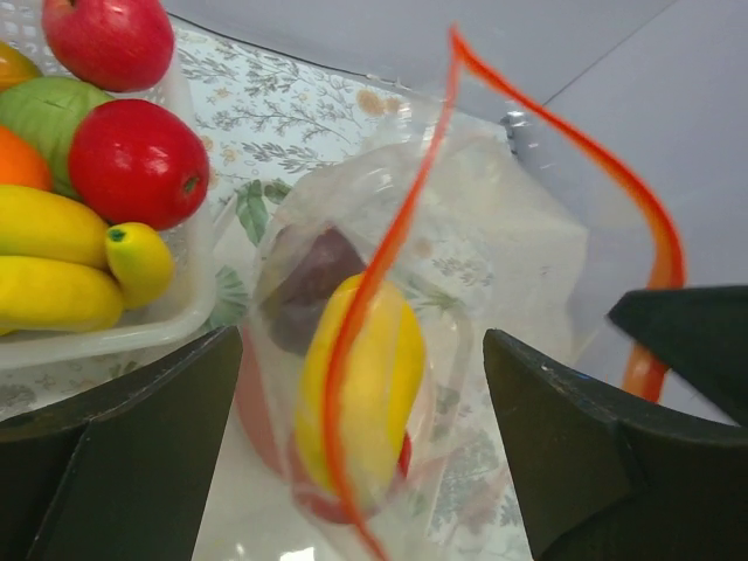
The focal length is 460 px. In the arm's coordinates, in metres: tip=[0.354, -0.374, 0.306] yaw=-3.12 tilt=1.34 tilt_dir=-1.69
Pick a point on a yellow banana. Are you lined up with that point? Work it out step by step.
Yellow banana: at (42, 224)
Going straight down, the gripper lands at: (183, 427)
Offset right in the picture ~ -0.108 m
Offset up in the picture ~ 0.066 m
Picture right, in the arm's axes = (cos(yaw), sin(yaw)) = (cos(-3.12), sin(-3.12)) = (-1.000, -0.022)
Picture up, in the arm's axes = (-sin(yaw), cos(yaw)) = (0.022, -1.000)
Move = offset right * picture right + offset up * picture up = -0.108 * (-1.000, -0.022) + 0.066 * (0.022, -1.000) = (0.109, -0.064) m
Goal = tip + move = (0.354, -0.374) + (0.109, -0.064) = (0.463, -0.438) m
Distance to move = sqrt(0.109**2 + (-0.064)**2) = 0.126 m
Lined up (within 0.02 m)? 0.126 >= 0.02, so no
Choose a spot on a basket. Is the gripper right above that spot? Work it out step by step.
Basket: at (180, 312)
Going straight down, the gripper lands at: (183, 427)
Offset right in the picture ~ -0.032 m
Offset up in the picture ~ 0.059 m
Picture right, in the arm's axes = (cos(yaw), sin(yaw)) = (cos(-3.12), sin(-3.12)) = (-1.000, -0.022)
Picture up, in the arm's axes = (-sin(yaw), cos(yaw)) = (0.022, -1.000)
Move = offset right * picture right + offset up * picture up = -0.032 * (-1.000, -0.022) + 0.059 * (0.022, -1.000) = (0.033, -0.058) m
Goal = tip + move = (0.354, -0.374) + (0.033, -0.058) = (0.387, -0.432) m
Distance to move = sqrt(0.033**2 + (-0.058)**2) = 0.067 m
Lined up (within 0.02 m)? 0.067 >= 0.02, so no
